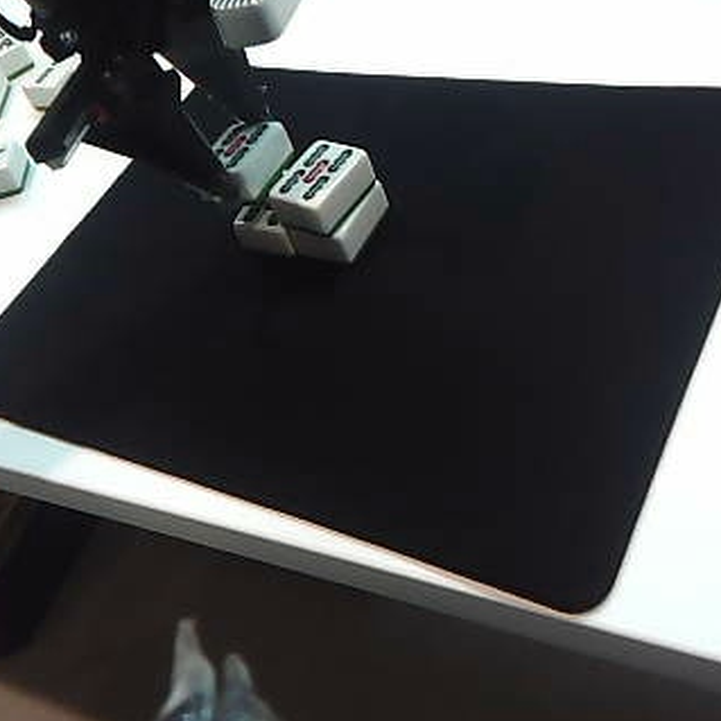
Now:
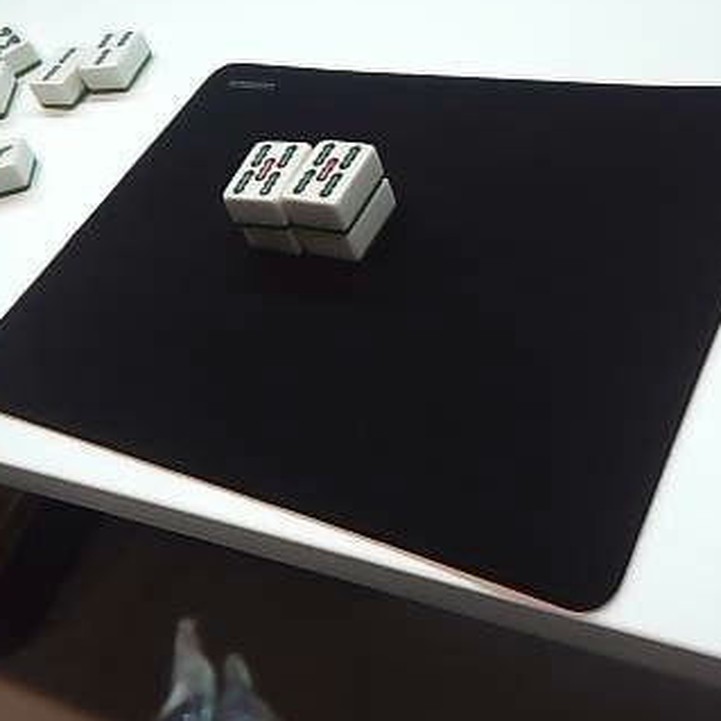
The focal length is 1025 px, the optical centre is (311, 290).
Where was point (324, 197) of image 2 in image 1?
[307, 199]
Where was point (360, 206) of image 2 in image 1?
[347, 209]
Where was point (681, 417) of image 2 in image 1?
[671, 418]
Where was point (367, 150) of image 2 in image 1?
[358, 153]
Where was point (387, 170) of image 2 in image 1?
[379, 173]
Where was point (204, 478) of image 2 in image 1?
[196, 480]
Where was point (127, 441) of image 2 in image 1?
[119, 444]
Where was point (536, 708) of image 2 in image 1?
[534, 709]
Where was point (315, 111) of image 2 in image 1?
[310, 113]
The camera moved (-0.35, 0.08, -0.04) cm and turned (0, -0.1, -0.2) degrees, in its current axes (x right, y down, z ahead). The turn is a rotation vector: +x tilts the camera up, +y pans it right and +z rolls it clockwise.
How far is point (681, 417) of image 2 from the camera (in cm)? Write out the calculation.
In image 1: (671, 418)
Lens distortion: small
Corrected for the turn = (671, 418) rotated by (0, 0.1, 0.2) degrees = (673, 419)
Shift in x = 673 - 681 = -8 px, too small to triangulate
Depth by eye ≈ 39.3 cm
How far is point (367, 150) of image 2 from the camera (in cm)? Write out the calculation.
In image 1: (358, 153)
Lens distortion: small
Corrected for the turn = (358, 153) rotated by (0, 0.1, 0.2) degrees = (360, 153)
Shift in x = 360 - 367 = -7 px, too small to triangulate
Depth by eye ≈ 50.3 cm
